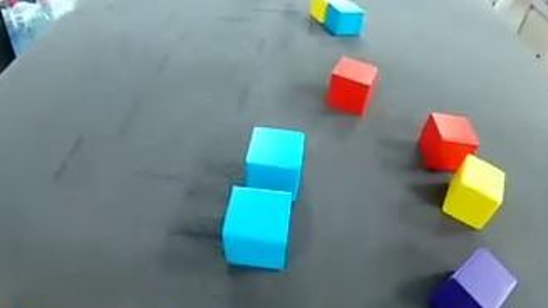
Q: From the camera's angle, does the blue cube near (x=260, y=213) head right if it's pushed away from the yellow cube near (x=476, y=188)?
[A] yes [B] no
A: [B] no
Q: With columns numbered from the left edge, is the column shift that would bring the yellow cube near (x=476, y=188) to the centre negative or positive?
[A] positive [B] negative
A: [B] negative
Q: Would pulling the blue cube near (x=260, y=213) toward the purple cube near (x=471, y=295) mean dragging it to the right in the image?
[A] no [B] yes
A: [B] yes
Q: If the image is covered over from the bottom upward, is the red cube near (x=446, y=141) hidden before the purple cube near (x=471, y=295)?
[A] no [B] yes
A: [A] no
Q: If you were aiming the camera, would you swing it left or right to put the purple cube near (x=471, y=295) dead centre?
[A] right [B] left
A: [A] right
